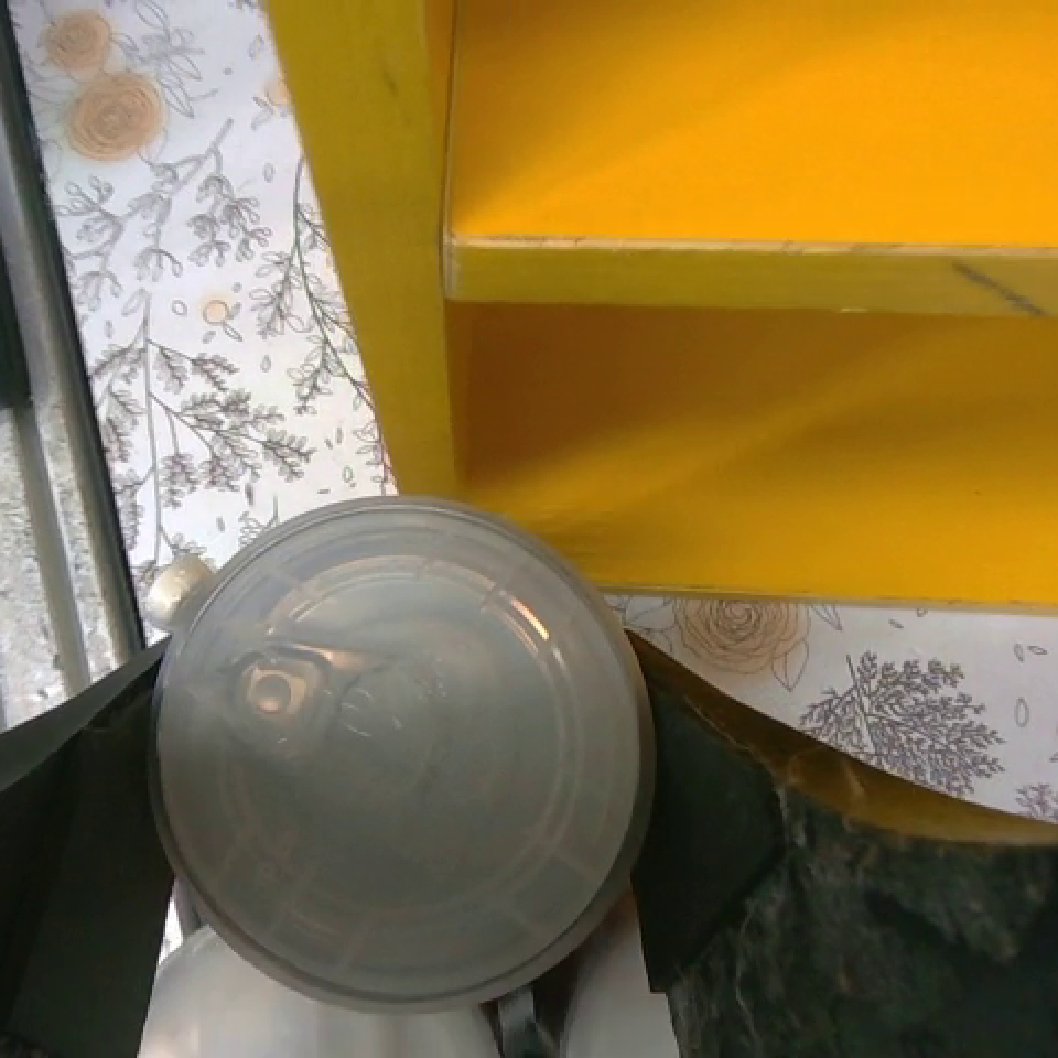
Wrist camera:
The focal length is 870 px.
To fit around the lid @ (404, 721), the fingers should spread 6.2 centimetres.
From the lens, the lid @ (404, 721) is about 10.9 centimetres away.
